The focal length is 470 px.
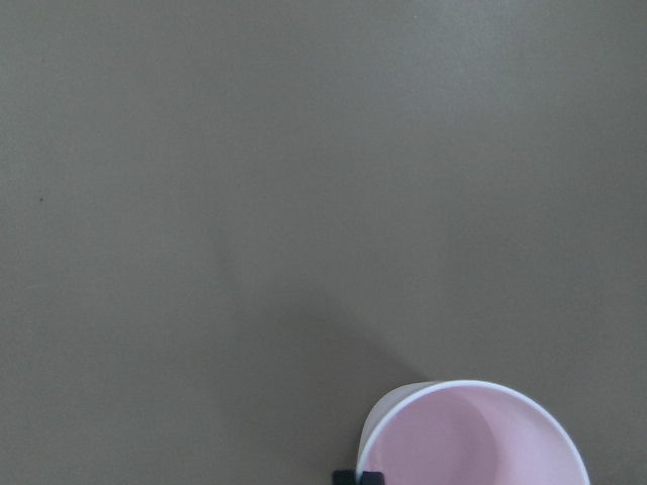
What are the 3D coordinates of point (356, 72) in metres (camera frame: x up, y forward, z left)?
(0.099, 0.268, -0.018)

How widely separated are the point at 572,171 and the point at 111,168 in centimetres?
25.3

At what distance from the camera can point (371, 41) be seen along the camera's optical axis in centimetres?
27.2

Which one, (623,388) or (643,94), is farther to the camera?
(643,94)

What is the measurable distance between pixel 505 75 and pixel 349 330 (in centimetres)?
17.1

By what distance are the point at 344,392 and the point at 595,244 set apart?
0.16m

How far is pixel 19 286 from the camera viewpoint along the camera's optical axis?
0.797ft

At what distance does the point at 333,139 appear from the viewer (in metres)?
0.26

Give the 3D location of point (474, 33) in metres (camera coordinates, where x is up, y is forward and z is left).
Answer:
(0.124, 0.274, -0.088)

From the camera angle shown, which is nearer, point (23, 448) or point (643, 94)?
point (23, 448)

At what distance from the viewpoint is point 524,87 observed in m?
0.27

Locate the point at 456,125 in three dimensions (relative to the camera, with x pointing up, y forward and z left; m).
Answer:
(0.067, 0.264, -0.074)

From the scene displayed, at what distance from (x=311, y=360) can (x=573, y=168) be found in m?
0.18

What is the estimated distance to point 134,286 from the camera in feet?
0.80

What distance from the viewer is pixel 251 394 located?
235 millimetres

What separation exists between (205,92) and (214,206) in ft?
0.22

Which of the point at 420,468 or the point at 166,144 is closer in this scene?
the point at 420,468

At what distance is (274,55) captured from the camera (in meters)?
0.27

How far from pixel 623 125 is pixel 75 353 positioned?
12.67 inches

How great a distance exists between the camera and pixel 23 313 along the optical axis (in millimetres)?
241

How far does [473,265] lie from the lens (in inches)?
9.82
